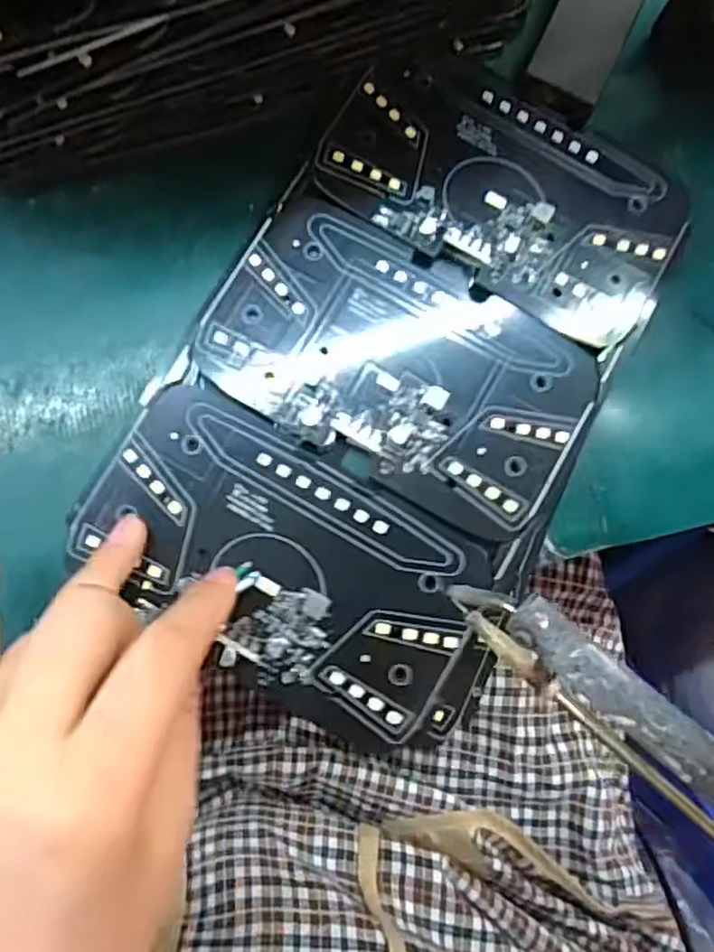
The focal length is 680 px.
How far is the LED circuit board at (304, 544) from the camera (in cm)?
23.0
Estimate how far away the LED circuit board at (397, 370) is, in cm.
23.7
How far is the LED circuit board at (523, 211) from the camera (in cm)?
25.1
